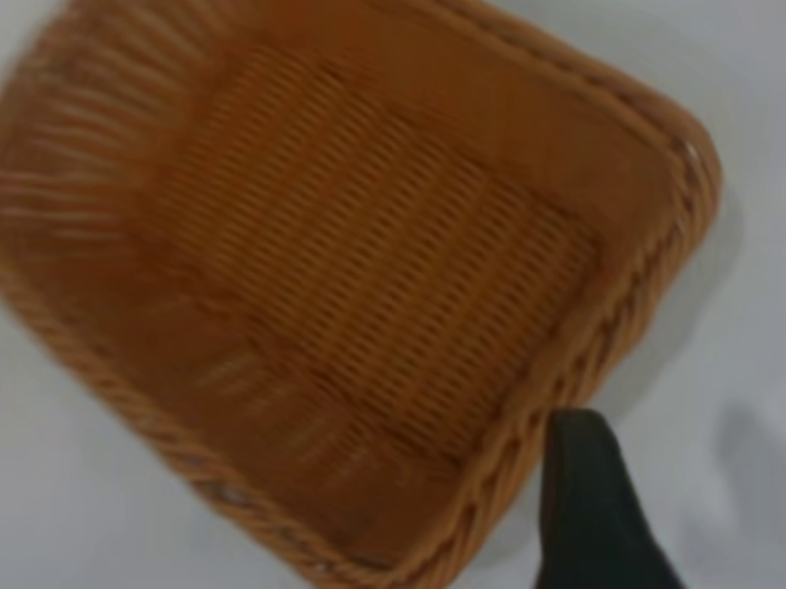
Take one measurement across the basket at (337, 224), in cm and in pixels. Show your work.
True span ≈ 19.9 cm
Edge pixels: (149, 440), (478, 2)
Span in pixels = √((478 - 149)² + (440 - 2)²) = 548 px
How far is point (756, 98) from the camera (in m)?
0.35
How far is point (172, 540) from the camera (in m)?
0.41
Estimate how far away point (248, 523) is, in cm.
29.3
